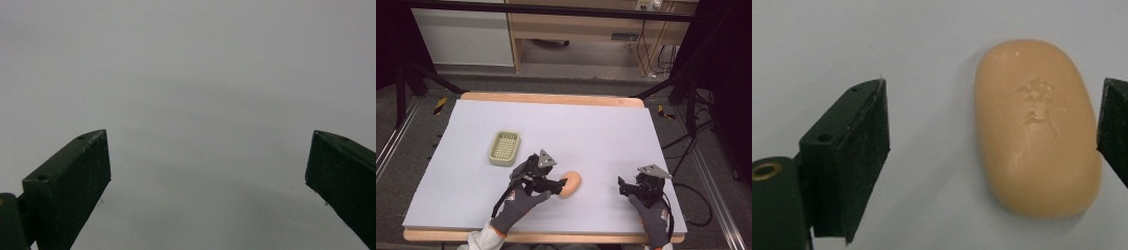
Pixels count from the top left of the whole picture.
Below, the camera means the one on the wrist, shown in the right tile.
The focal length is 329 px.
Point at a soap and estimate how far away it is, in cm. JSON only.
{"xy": [1035, 125], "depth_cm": 14.9}
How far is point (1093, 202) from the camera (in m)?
0.157
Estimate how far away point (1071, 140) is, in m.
0.147
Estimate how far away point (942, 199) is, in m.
0.155
